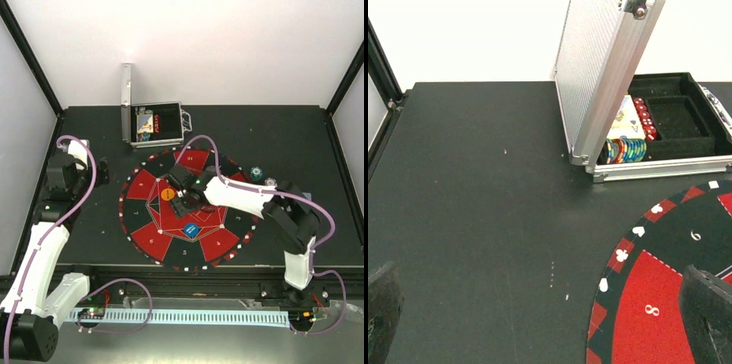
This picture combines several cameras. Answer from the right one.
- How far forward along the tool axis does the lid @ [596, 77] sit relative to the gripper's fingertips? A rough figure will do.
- About 24 cm
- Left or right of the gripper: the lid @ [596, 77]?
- Right
